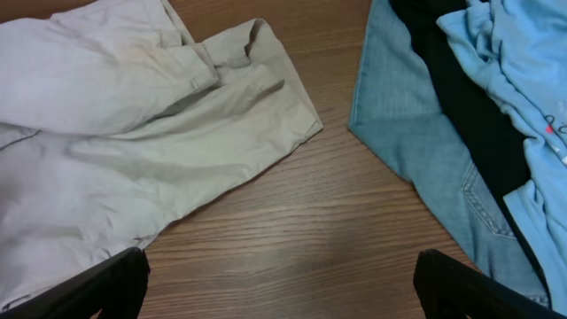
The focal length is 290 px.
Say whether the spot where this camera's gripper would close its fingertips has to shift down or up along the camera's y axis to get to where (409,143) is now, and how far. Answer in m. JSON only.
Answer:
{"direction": "up", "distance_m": 0.054}

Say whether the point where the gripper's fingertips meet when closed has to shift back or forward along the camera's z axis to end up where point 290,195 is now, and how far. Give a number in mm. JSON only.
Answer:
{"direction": "forward", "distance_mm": 278}

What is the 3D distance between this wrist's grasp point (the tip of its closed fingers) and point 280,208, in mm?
277

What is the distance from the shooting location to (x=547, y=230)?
0.303 m

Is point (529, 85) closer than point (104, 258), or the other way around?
point (529, 85)

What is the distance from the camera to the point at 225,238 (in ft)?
1.205

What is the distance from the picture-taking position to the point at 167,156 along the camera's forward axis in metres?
0.398

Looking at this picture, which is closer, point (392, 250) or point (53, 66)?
point (392, 250)

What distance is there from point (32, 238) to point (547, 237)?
0.627m

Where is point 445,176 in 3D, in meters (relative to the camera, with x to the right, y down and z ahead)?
(0.199, 0.022, 0.345)

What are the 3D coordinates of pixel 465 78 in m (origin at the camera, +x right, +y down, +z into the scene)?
(0.232, -0.100, 0.358)

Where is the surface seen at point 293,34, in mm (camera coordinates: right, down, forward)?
(19, -183, 423)

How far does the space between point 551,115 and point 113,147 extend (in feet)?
1.800

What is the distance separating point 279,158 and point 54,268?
332mm

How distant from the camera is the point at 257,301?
1.142 feet

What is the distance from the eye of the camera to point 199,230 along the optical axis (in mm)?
372

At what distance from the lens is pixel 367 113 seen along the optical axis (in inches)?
15.02

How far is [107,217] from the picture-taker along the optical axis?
1.266 ft

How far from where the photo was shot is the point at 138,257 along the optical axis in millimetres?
90

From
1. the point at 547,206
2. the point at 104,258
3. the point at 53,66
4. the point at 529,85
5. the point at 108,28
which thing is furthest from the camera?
the point at 108,28

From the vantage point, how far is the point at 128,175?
0.397 metres

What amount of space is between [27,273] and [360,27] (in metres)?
0.568

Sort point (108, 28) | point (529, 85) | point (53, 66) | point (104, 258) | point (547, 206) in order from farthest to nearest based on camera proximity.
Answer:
point (108, 28), point (53, 66), point (104, 258), point (529, 85), point (547, 206)

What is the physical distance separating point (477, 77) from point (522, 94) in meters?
0.049

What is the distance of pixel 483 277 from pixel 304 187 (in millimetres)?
304

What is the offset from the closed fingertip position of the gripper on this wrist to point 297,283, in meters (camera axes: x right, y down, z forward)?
(0.020, 0.117, 0.254)
